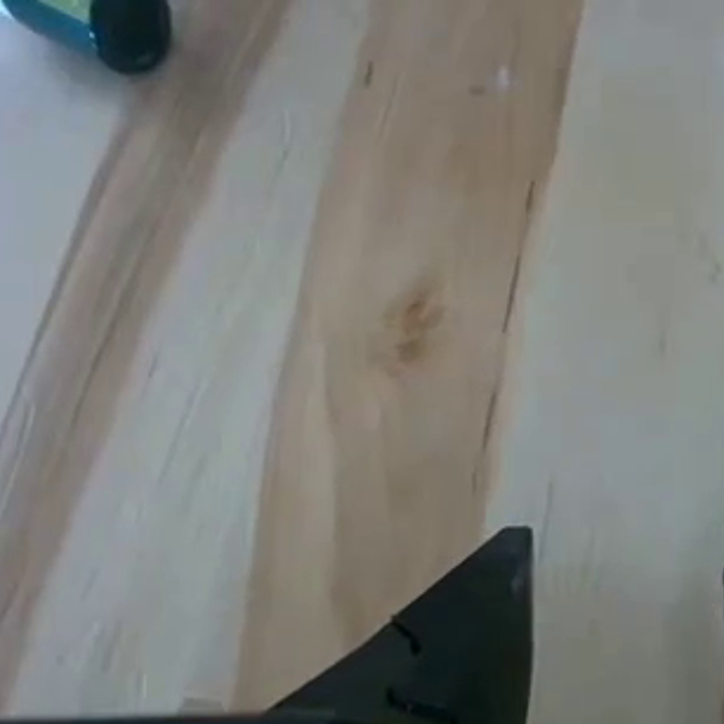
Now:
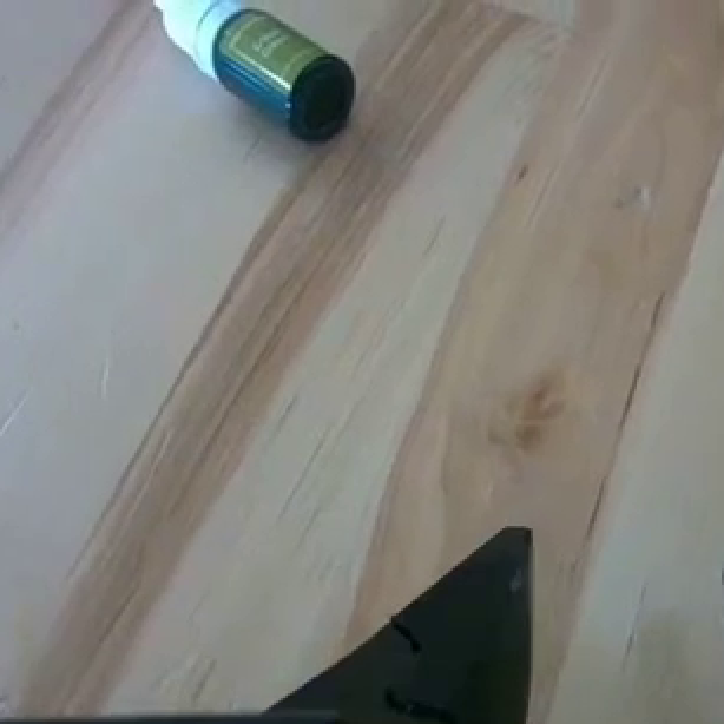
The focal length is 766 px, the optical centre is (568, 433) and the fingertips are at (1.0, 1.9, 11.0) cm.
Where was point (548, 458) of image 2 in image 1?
[433, 370]
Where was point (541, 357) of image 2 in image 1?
[413, 265]
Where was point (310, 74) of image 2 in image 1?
[105, 6]
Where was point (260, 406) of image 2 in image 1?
[125, 362]
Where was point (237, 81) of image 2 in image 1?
[31, 17]
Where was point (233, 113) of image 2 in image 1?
[40, 51]
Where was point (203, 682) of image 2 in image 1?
[108, 660]
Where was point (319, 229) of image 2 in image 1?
[160, 165]
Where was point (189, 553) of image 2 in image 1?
[73, 528]
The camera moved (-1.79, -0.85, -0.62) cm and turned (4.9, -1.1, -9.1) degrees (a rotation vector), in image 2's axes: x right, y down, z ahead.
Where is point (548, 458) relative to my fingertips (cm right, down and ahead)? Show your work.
Match in image 1: (433, 370)
Lens distortion: small
With the camera's turn undone = (433, 370) rotated by (-4.9, 1.1, 9.1) degrees = (455, 416)
Shift in x = 455 - 548 = -93 px
Pixels from centre = 455 - 568 = -113 px
Depth = (focal length * move right - pixels from centre * move ahead) / shift = (766 * (-1.79) - (-113) * (-0.62)) / (-93) = (-1371.14 - 70.06) / (-93) = -1441.2 / (-93) = 15.5 cm
Right of the camera = (x - centre x) * depth / focal length = (548 - 568) * 15.5 / 766 = -0.4 cm
Down from the camera = (y - centre y) * depth / focal length = (458 - 433) * 15.5 / 766 = 0.5 cm
From the fingertips = (right, down, depth) - fingertips = (-0.4, 0.5, 15.5) - (1.0, 1.9, 11.0) = (-1.4, -1.4, 4.5) cm
Would closing now pinch that exact spot? no
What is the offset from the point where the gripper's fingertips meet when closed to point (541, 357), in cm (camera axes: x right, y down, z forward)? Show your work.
Match in image 1: (413, 265)
Lens distortion: small
With the camera's turn undone = (413, 265) rotated by (-4.9, 1.1, 9.1) degrees = (453, 312)
Shift in x = 453 - 541 = -88 px
Pixels from centre = 453 - 568 = -115 px
Depth = (focal length * move right - pixels from centre * move ahead) / shift = (766 * (-1.79) - (-115) * (-0.62)) / (-88) = (-1371.14 - 71.3) / (-88) = -1442.44 / (-88) = 16.4 cm
Right of the camera = (x - centre x) * depth / focal length = (541 - 568) * 16.4 / 766 = -0.6 cm
Down from the camera = (y - centre y) * depth / focal length = (357 - 433) * 16.4 / 766 = -1.6 cm
From the fingertips = (right, down, depth) - fingertips = (-0.6, -1.6, 16.4) - (1.0, 1.9, 11.0) = (-1.6, -3.5, 5.4) cm
Would closing now pinch that exact spot? no
